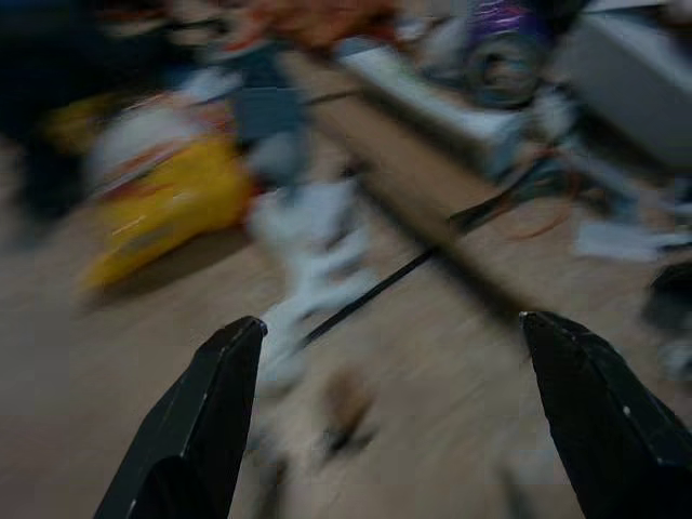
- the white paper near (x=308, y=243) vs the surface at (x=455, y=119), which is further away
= surface at (x=455, y=119)
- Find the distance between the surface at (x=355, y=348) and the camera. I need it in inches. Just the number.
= 7.4
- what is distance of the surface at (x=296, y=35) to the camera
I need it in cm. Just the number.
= 40.4
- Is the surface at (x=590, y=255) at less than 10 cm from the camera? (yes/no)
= No.
